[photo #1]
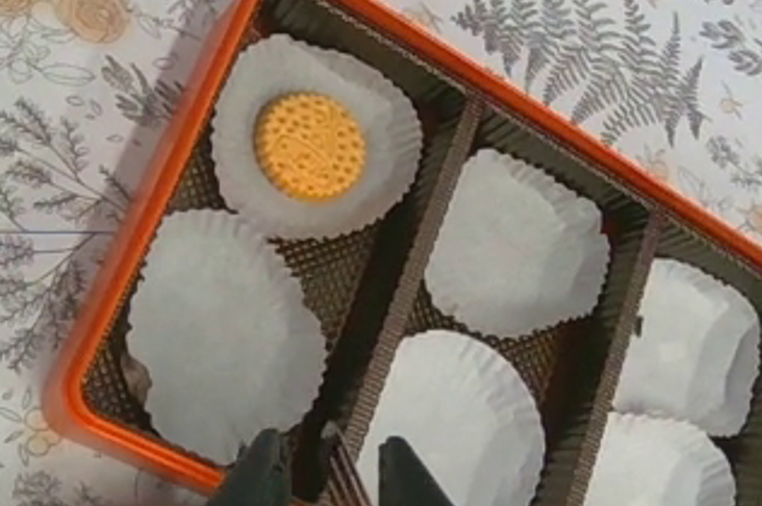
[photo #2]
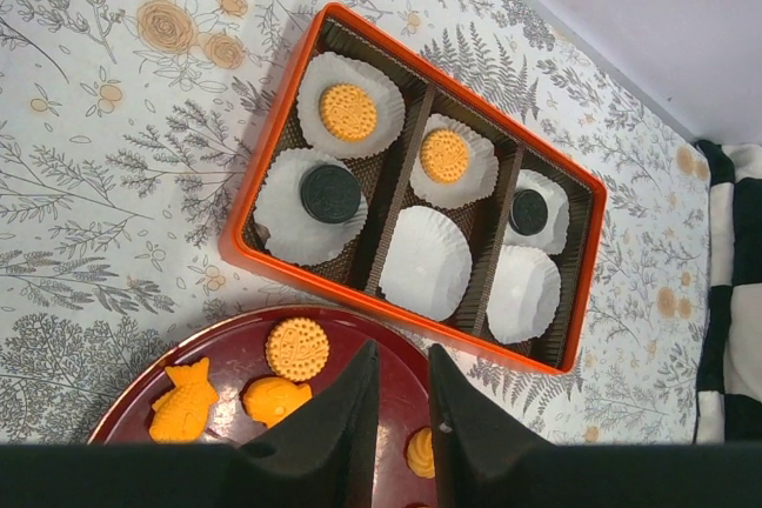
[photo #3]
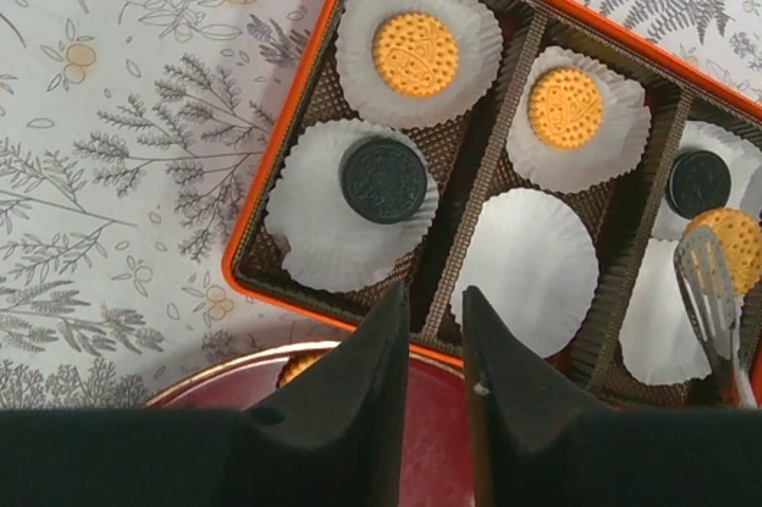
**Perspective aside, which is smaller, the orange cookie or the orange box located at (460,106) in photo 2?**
the orange cookie

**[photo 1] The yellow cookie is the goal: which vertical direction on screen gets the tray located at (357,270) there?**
up

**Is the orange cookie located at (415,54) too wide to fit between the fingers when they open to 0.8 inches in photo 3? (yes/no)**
yes

